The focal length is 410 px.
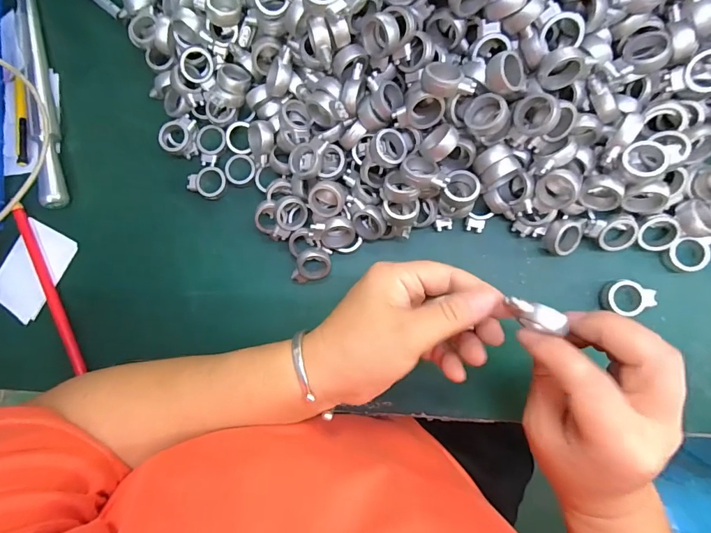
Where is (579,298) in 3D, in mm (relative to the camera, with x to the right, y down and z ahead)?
(167, 24, 329)

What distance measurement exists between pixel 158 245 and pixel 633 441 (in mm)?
344

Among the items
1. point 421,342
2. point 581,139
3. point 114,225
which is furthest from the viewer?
point 114,225

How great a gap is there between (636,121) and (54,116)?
1.476ft

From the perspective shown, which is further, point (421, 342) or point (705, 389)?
point (705, 389)

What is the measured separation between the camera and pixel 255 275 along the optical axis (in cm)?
33.7

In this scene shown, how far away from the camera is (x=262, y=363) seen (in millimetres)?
240

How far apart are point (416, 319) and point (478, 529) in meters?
0.12

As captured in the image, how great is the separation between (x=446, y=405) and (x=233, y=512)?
7.52 inches

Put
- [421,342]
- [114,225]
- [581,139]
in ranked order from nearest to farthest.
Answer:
[421,342], [581,139], [114,225]

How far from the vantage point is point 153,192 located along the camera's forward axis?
13.18 inches

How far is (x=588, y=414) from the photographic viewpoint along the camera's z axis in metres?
0.21

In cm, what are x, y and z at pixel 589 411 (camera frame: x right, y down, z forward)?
(11.3, 7.2, 21.5)

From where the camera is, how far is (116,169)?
33.6 cm

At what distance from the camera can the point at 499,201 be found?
0.31m

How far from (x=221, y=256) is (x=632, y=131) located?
0.31 m

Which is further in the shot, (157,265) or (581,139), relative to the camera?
(157,265)

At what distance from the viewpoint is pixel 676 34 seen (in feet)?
0.94

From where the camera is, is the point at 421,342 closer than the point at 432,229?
Yes

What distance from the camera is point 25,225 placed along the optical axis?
33.4 cm

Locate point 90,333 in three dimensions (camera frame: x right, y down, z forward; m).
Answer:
(-0.232, 0.059, 0.332)

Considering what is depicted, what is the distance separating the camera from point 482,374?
32.2 centimetres

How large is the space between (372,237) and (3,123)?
14.05 inches
